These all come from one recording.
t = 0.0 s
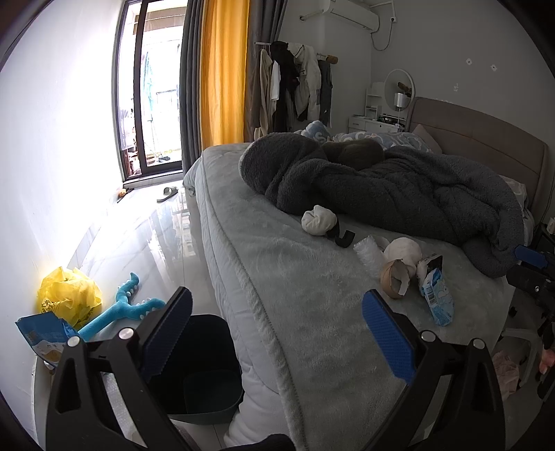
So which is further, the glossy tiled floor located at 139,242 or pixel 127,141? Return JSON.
{"result": "pixel 127,141"}

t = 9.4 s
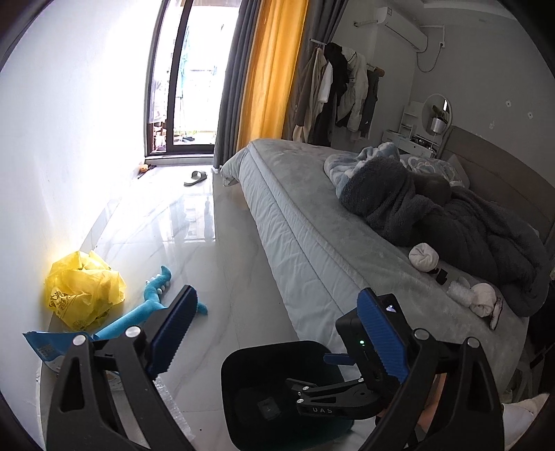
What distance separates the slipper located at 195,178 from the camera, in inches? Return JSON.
{"result_in": 63.1}

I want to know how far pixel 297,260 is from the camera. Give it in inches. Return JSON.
{"result_in": 19.8}

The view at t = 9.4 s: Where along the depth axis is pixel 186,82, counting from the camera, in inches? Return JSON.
{"result_in": 62.7}

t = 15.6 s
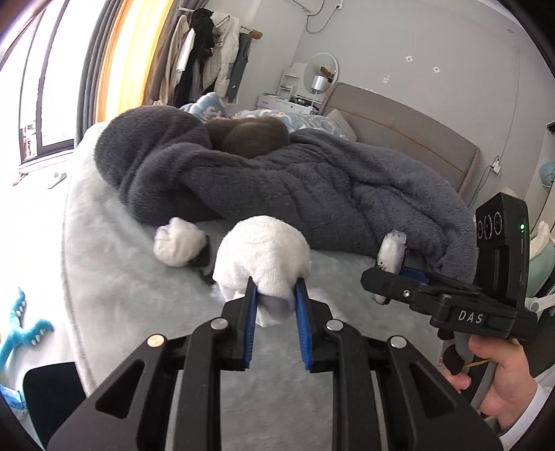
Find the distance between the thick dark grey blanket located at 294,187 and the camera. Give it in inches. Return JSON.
{"result_in": 14.5}

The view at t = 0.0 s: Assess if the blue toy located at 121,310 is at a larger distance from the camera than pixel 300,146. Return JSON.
{"result": true}

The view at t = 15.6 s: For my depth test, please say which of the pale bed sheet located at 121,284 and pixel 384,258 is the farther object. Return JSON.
{"result": "pale bed sheet located at 121,284"}

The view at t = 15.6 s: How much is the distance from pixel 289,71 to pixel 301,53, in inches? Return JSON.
{"result_in": 12.6}

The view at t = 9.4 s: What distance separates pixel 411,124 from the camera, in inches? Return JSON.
{"result_in": 80.7}

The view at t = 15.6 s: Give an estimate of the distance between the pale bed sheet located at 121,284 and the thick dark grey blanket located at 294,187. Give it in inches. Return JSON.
{"result_in": 12.0}

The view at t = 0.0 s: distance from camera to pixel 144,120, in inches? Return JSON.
{"result_in": 68.0}

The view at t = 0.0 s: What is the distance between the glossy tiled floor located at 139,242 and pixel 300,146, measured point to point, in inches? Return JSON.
{"result_in": 42.9}

